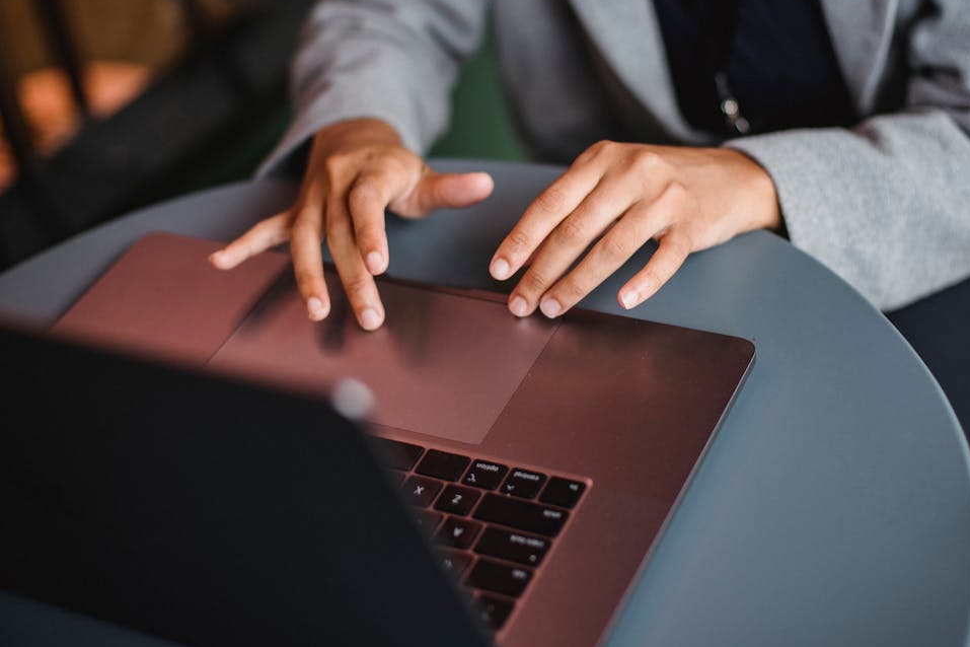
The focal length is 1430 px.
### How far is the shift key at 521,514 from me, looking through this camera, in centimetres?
About 65.3 centimetres from the camera.

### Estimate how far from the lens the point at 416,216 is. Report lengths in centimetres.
Roughly 86.7 centimetres from the viewpoint.

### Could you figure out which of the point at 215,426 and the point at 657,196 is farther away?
I'd go with the point at 657,196.

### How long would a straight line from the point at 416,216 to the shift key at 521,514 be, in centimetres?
The distance is about 26.7 centimetres.

